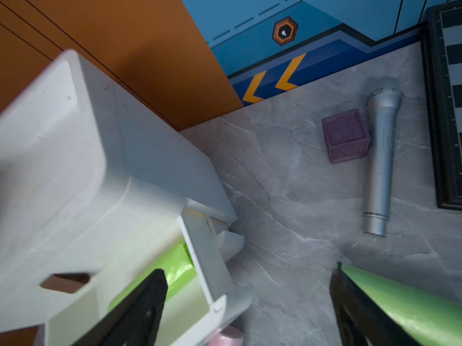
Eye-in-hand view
Operator: With the camera held level facing north, which way from centre lies the grey microphone, west or east?
Robot: east
Operator: If I widen the canvas only on the side opposite where the grey microphone lies relative to the gripper, do I extend the left or right edge?
Robot: left
